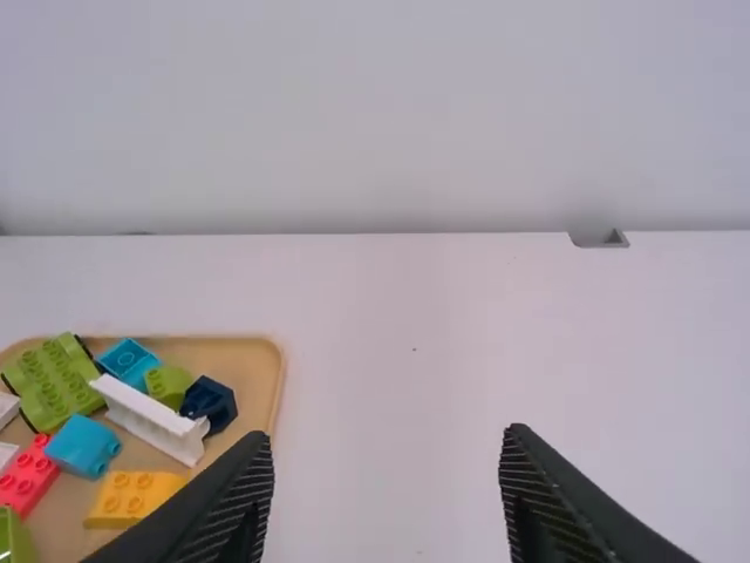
Query: Which half of the picture (left or right) would you mask so that the red block at pixel (32, 472) disappears?
Result: left
Query: Sorting the image centre and the yellow block at pixel (131, 495) by x descending, which comes first, the centre or the object?
Result: the centre
